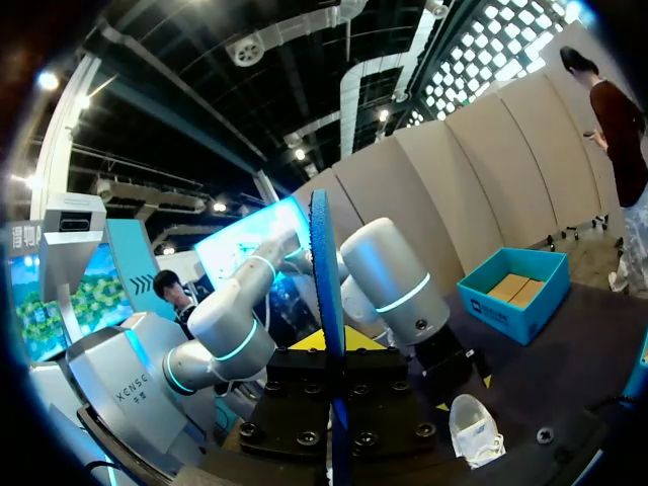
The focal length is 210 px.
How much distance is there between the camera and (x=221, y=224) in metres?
5.555

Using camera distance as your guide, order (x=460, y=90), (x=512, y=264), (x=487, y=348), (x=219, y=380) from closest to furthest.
(x=219, y=380), (x=487, y=348), (x=512, y=264), (x=460, y=90)

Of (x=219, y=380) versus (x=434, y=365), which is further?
(x=219, y=380)

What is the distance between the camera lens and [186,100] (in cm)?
256.6

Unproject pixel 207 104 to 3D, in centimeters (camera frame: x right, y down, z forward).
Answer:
(-266.5, -293.7, 297.5)

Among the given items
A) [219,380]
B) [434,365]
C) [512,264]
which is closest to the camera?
[434,365]

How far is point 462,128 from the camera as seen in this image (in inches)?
68.86

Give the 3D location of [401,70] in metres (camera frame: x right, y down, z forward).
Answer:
(1.600, -4.529, 3.806)

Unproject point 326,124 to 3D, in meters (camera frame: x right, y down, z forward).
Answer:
(-0.321, -3.438, 5.140)

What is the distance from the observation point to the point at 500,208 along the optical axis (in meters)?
1.845

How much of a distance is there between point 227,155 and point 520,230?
18.983 feet

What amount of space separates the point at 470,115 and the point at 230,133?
4918 millimetres

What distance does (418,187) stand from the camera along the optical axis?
179.9 centimetres

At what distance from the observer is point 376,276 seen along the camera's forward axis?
281 millimetres

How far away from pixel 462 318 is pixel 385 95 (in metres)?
6.371

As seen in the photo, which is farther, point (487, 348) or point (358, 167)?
point (358, 167)

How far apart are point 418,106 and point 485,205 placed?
4.580 meters

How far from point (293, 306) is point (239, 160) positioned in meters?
4.392

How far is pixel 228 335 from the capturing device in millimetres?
311

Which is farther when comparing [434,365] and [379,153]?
[379,153]

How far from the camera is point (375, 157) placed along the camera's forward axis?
1.830 m

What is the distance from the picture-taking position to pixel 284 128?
16.475 feet

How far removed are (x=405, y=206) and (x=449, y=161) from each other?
2.327ft
